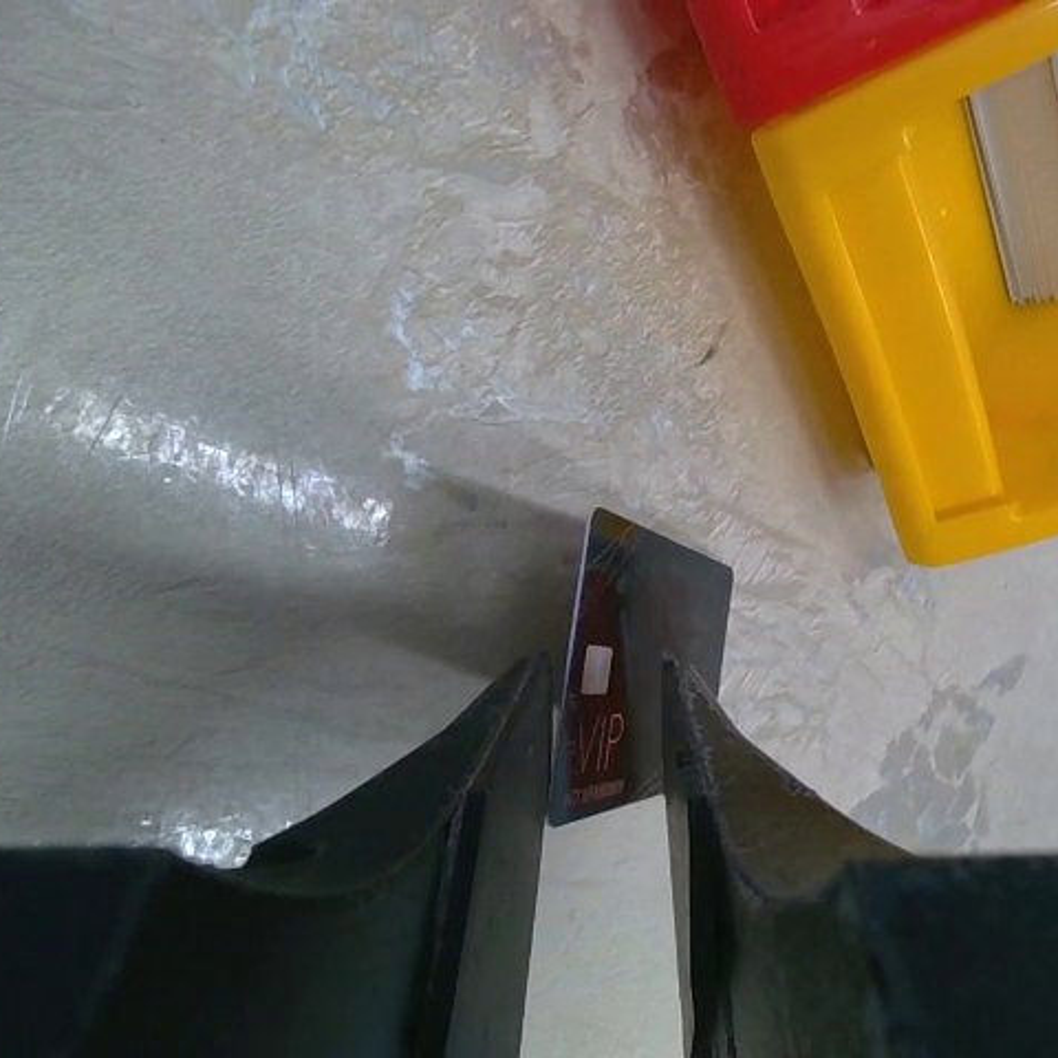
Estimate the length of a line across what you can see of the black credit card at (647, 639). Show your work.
True size ~ 5.7 cm
Endpoints: (620, 804), (664, 537)
Apparent size = sqrt((664 - 620)**2 + (804 - 537)**2) = 271 px
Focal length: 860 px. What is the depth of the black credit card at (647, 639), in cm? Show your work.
Depth = focal length * true size / apparent size = 860 * 5.7 / 271 = 18.1 cm
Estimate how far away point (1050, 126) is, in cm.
24.2
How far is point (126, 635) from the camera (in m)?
0.136
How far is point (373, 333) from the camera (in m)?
0.155
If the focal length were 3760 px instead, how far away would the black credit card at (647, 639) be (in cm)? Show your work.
Depth = focal length * true size / apparent size = 3760 * 5.7 / 271 = 79.1 cm
